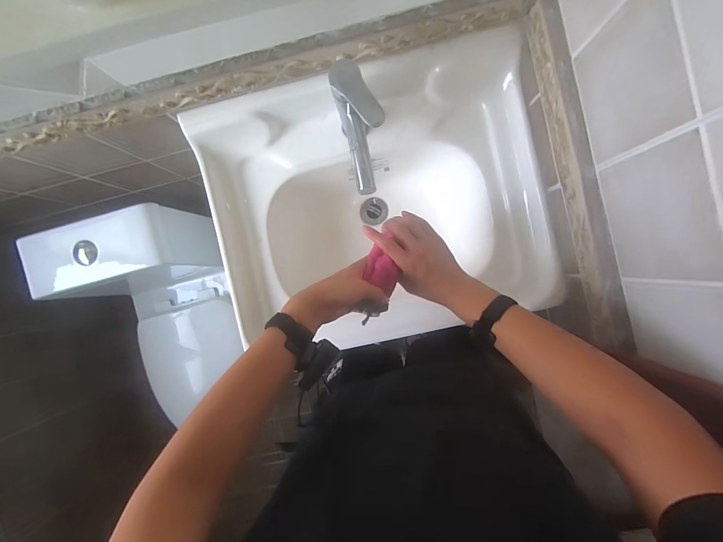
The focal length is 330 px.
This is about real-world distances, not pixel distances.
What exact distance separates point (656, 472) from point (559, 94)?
18.57 inches

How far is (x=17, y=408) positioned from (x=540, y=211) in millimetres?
1569

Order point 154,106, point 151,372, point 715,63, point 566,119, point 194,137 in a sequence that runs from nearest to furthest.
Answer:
point 715,63 < point 566,119 < point 154,106 < point 194,137 < point 151,372

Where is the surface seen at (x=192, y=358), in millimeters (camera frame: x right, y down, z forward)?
(-637, 329, 1259)

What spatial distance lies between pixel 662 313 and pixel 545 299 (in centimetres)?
21.1

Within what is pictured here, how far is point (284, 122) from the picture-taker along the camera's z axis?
62.6cm

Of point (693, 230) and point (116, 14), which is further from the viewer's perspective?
point (693, 230)

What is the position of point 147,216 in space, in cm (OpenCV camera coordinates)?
(-49.3, -12.6, 76.9)

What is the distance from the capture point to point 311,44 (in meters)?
0.48

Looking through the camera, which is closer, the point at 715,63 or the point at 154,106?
the point at 715,63

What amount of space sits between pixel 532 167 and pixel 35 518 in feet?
5.66

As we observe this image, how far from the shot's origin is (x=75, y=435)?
3.932 ft

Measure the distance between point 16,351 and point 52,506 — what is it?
1.733 ft

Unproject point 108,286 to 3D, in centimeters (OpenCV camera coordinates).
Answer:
(-79.5, 4.9, 105.1)

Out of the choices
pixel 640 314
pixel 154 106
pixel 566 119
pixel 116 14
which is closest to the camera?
pixel 116 14

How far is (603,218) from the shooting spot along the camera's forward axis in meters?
0.45

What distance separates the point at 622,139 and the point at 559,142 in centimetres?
12.5

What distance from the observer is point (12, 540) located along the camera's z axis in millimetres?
1007

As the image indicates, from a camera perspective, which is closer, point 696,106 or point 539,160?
point 696,106

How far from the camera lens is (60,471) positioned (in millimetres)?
1142

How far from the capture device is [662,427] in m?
0.28

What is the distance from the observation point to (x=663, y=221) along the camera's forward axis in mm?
365

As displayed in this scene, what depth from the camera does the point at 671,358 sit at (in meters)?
0.39
